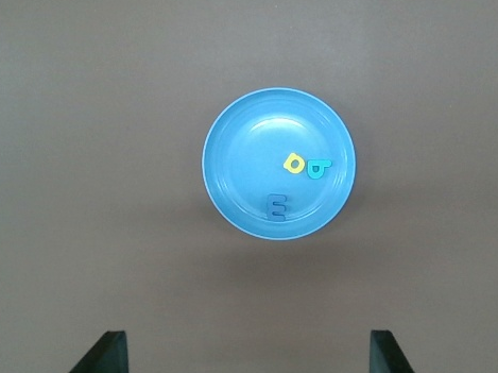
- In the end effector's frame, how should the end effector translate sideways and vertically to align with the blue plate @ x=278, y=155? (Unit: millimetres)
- Right by 13 millimetres, up by 66 millimetres
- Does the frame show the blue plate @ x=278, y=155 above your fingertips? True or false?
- True
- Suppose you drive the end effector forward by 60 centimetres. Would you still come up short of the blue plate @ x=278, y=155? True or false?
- False
